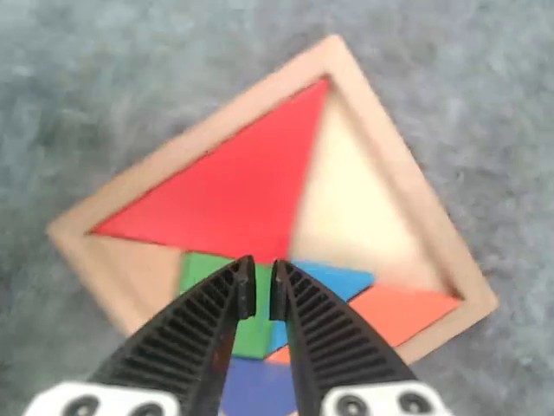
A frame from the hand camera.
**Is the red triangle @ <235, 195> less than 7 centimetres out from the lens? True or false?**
False.

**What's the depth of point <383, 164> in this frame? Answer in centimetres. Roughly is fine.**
15 centimetres.

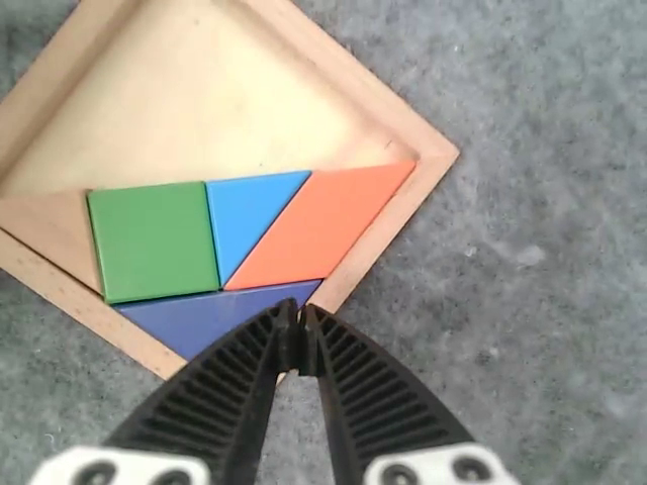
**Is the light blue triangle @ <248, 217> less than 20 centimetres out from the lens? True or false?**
True.

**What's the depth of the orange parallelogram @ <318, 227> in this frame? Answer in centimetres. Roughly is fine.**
15 centimetres.

